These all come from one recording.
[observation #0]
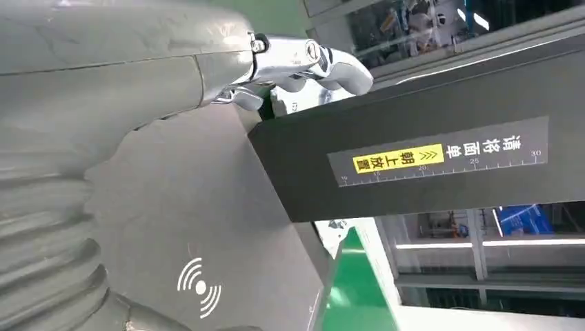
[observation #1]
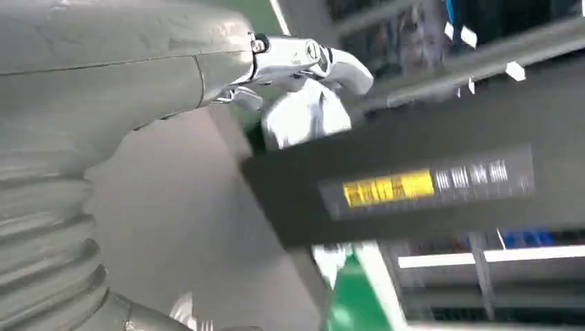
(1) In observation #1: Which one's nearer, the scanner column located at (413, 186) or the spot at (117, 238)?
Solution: the spot at (117, 238)
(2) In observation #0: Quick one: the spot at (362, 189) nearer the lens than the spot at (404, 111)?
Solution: no
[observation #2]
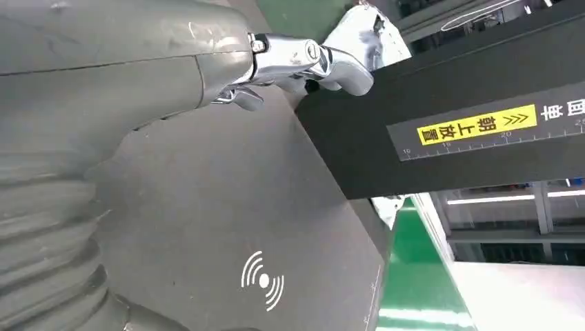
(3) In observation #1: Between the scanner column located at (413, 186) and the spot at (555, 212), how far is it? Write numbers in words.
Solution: eleven centimetres
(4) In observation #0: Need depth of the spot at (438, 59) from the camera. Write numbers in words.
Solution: two hundred four centimetres
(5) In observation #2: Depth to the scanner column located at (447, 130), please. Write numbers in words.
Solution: twenty-five centimetres
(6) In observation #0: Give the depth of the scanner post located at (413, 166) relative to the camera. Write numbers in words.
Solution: twenty-nine centimetres
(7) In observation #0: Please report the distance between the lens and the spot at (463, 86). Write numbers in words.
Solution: twenty-four centimetres
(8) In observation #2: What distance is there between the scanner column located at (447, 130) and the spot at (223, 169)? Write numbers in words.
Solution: nineteen centimetres
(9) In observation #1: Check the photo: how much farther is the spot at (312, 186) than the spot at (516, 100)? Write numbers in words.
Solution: ten centimetres
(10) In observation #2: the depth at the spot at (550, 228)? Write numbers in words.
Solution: two hundred fifty-six centimetres
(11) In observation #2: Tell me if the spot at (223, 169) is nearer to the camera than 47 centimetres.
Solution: yes
